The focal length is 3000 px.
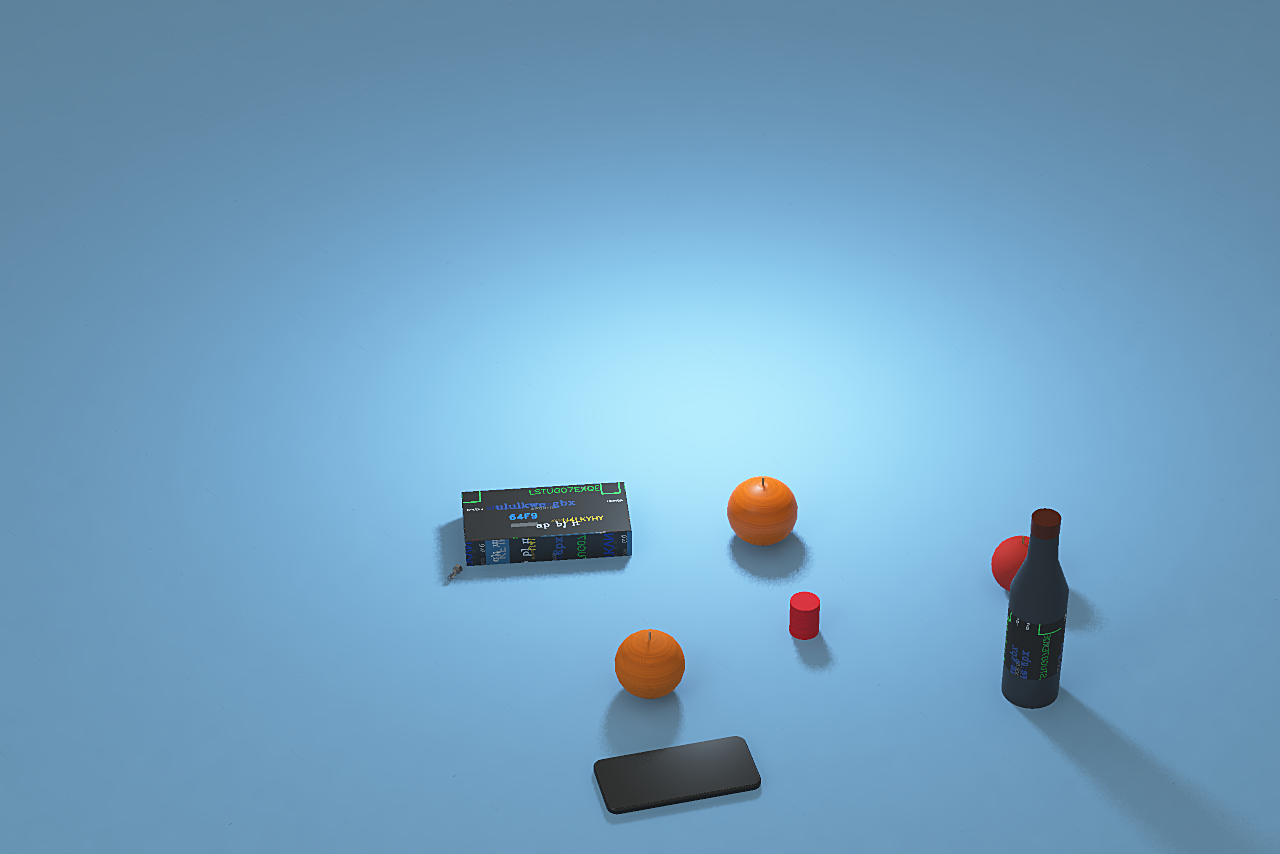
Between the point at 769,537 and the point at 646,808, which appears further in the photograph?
the point at 769,537

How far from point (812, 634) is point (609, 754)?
0.930ft

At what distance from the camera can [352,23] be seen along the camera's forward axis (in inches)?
170.89

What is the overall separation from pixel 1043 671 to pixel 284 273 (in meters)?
1.203

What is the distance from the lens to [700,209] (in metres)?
3.932

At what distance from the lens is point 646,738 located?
3.109m

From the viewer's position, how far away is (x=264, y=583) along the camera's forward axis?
3.315m

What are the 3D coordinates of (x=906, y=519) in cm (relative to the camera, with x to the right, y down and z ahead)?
(30.2, 10.5, 340.2)

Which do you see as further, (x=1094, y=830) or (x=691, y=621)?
(x=691, y=621)

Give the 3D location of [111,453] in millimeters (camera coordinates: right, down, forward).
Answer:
(-617, 31, 3509)

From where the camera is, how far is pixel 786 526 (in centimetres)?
333.2

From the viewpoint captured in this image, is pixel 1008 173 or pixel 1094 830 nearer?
pixel 1094 830

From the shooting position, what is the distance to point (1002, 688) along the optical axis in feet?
10.367

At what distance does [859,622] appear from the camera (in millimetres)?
3257

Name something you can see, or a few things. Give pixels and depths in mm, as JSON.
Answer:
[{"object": "bottle", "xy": [1036, 619], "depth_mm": 3071}, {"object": "phone", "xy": [676, 775], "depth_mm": 3052}]

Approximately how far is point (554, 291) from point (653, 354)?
0.186 meters

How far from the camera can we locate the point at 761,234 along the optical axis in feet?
12.738

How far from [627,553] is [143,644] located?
541mm
